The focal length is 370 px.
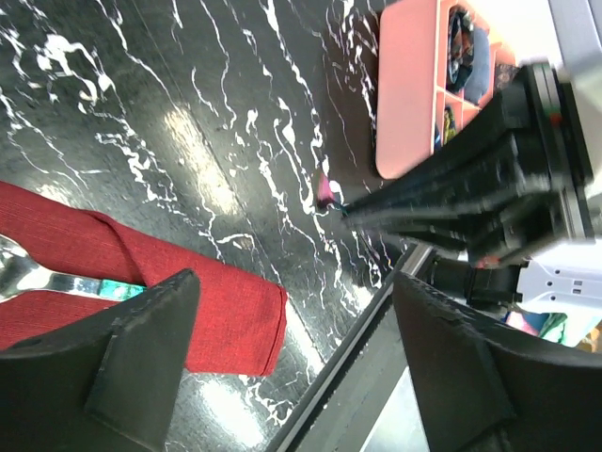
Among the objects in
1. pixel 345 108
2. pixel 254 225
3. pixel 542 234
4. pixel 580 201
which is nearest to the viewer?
pixel 580 201

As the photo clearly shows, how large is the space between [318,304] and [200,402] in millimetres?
162

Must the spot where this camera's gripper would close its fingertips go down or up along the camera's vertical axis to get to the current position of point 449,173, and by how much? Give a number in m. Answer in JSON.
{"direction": "up", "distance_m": 0.048}

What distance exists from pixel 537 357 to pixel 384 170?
0.423 metres

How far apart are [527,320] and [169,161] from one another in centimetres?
92.7

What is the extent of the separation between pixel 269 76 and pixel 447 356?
0.316 metres

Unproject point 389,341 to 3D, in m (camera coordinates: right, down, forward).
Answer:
(0.128, 0.164, 0.538)

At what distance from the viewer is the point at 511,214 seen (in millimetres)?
167

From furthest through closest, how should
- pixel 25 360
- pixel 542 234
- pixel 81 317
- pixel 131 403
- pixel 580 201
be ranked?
pixel 81 317 > pixel 542 234 > pixel 580 201 > pixel 131 403 > pixel 25 360

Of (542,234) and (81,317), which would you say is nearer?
(542,234)

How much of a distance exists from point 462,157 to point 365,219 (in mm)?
69

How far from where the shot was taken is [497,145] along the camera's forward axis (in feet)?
0.523

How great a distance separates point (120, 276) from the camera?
244 millimetres

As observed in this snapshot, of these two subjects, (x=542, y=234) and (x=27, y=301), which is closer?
(x=542, y=234)

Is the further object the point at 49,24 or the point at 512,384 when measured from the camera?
the point at 49,24

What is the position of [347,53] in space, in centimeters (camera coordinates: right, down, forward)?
(5.2, -20.5, 42.4)

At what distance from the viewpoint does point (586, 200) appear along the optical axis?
144 millimetres

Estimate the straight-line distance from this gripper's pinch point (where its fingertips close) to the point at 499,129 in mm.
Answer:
107

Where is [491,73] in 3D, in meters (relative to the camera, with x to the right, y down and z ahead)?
(0.290, -0.238, 0.556)

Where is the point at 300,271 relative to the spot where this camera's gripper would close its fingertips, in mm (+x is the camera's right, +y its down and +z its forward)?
(0, 26, 247)

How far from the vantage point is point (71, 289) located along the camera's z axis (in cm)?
22.4

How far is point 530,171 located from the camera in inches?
5.75

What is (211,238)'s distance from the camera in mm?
314

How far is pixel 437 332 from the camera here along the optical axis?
98 mm

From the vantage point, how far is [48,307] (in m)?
0.216

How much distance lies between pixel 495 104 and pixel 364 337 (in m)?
0.392

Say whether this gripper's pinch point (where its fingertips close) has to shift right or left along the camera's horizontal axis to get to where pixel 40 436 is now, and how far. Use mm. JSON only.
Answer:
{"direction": "left", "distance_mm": 43}
